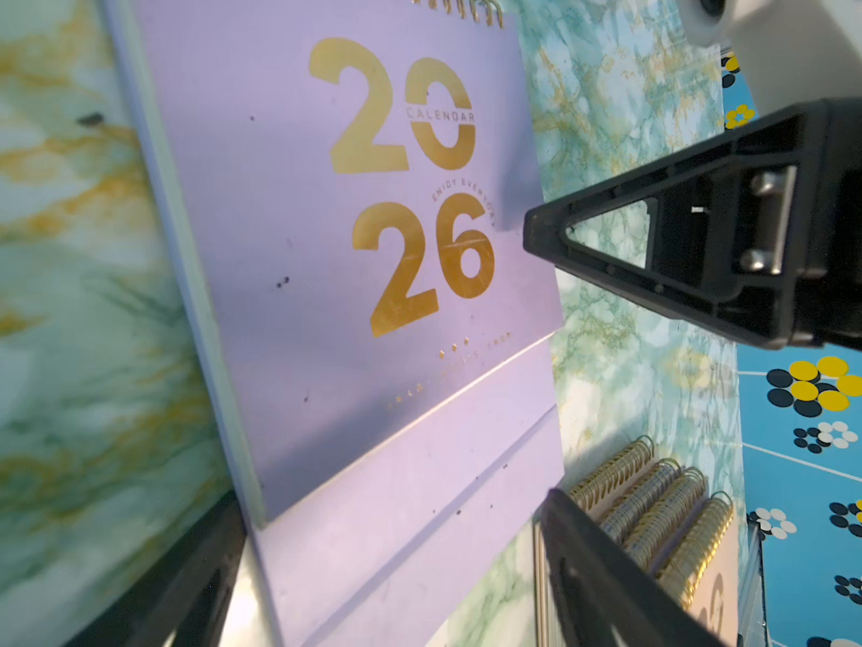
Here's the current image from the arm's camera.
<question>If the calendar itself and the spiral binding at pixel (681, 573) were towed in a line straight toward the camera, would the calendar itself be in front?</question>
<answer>Yes</answer>
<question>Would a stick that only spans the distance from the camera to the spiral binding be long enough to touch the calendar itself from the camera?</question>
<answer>Yes</answer>
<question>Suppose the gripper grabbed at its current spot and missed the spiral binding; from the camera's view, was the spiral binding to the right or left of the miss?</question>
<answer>Right</answer>
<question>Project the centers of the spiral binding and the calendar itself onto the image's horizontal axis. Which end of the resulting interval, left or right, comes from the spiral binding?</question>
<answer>Right</answer>
